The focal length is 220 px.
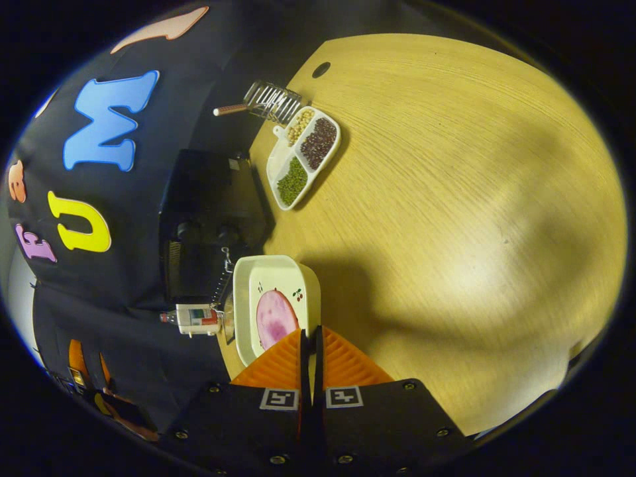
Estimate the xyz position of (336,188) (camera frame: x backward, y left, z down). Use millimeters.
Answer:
(-237, -21, -65)

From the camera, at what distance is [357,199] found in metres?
0.21

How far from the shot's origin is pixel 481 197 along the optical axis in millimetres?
113

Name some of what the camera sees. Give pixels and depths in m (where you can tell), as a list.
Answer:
- white divided dish (306,156): 0.271 m
- wooden handle (234,109): 0.251 m
- white rectangular tray (246,291): 0.254 m
- oven (210,222): 0.293 m
- round pink slice (276,319)

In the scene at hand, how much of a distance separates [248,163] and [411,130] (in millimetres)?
392

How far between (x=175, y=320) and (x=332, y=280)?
60.9 centimetres

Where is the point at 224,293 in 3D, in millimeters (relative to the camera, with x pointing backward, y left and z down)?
(-467, 226, 151)

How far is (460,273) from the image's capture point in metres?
0.12

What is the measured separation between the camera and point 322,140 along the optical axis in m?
0.25

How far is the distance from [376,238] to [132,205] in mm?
731

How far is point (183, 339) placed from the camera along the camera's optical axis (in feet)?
3.33

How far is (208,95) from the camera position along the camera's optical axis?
13.50 inches

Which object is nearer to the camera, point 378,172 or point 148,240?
point 378,172

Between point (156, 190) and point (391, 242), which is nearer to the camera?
point (391, 242)

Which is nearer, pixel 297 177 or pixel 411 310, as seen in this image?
pixel 411 310

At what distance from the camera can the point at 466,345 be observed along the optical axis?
106 millimetres

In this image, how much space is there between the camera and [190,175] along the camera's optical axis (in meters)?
0.32

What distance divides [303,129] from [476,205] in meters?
0.26
